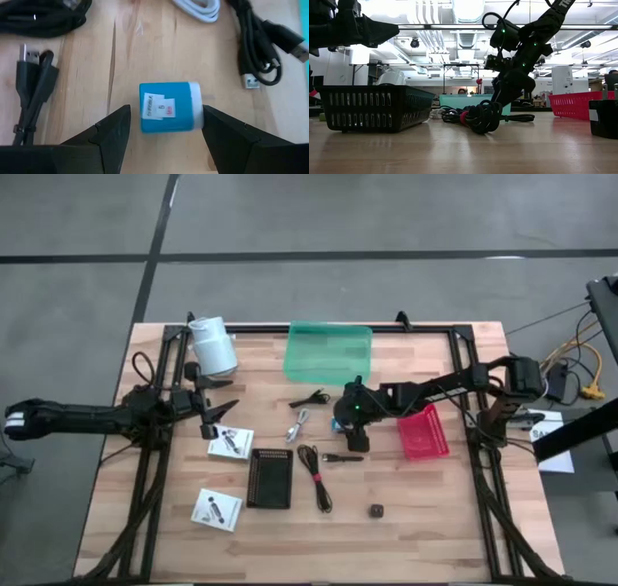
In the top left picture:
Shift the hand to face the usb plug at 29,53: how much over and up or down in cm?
10.1 to the left; 3.8 up
